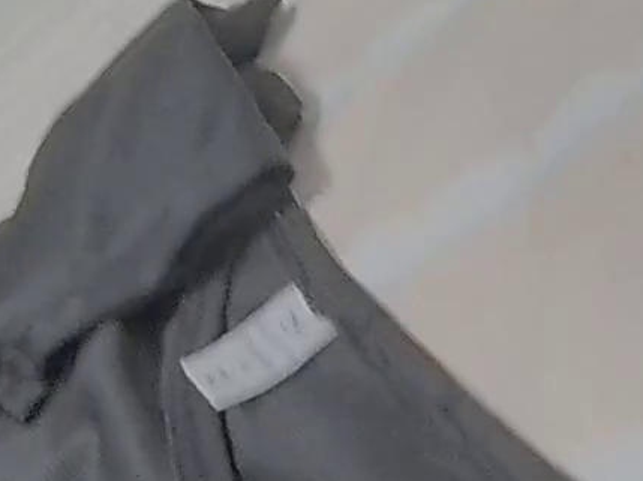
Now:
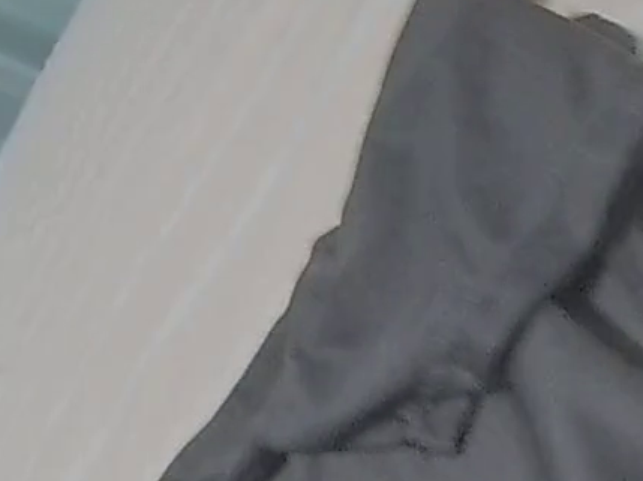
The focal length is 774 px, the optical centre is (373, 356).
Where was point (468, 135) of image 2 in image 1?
[115, 149]
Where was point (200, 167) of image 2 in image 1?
[6, 109]
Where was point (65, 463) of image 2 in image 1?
out of view
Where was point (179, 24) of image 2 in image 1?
out of view
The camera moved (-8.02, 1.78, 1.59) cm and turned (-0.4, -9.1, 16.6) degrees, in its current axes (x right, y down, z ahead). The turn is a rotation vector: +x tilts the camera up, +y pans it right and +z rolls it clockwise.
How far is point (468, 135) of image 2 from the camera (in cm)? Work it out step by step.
Same point in image 1: (115, 149)
Lens distortion: too large to triangulate
Depth by eye ≈ 20.7 cm
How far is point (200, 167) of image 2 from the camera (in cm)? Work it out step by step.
Same point in image 1: (6, 109)
Lens distortion: too large to triangulate
Depth by eye ≈ 42.7 cm
